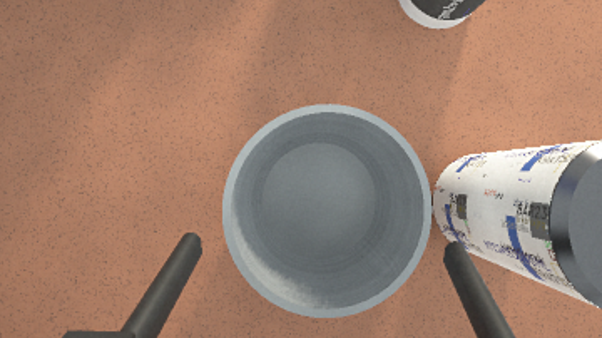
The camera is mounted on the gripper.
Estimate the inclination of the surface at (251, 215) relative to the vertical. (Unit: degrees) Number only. 12
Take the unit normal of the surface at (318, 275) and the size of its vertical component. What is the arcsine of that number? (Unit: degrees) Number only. 12
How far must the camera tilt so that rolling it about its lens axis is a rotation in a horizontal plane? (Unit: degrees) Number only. 2
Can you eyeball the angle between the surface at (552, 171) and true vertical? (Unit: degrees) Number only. 0
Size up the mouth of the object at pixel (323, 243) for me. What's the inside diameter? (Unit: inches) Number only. 4
